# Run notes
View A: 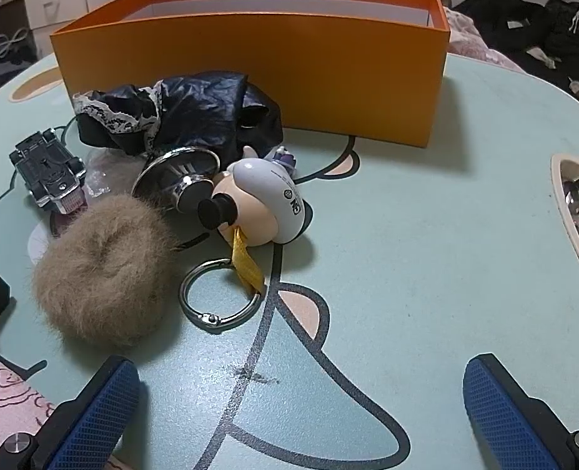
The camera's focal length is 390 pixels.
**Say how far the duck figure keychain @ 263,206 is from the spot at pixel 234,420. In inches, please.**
approximately 2.7 inches

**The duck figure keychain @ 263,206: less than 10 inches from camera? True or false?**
true

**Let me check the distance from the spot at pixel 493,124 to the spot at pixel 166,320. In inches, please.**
approximately 8.6 inches

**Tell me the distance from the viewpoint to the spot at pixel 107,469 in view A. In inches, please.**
approximately 3.2 inches

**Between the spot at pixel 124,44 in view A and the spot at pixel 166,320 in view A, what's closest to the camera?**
the spot at pixel 166,320 in view A

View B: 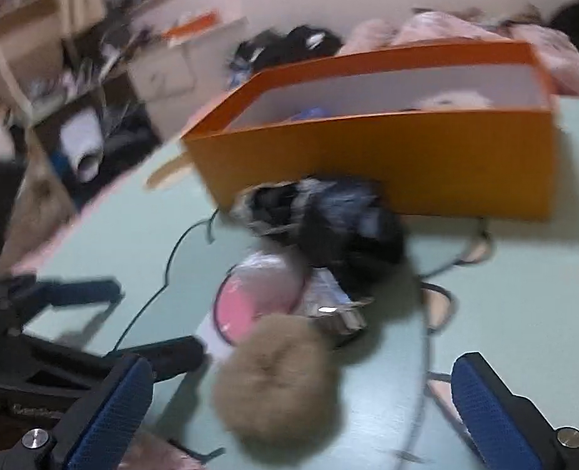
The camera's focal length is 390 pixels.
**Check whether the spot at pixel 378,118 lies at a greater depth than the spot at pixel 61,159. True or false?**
false

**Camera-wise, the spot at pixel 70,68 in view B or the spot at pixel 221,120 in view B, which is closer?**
the spot at pixel 221,120 in view B

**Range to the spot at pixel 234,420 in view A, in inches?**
approximately 4.0 inches

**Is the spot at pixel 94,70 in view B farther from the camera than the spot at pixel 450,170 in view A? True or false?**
true

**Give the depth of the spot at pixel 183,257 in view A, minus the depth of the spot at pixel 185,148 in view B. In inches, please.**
-4.7 inches

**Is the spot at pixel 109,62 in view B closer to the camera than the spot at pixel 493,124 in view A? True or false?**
false

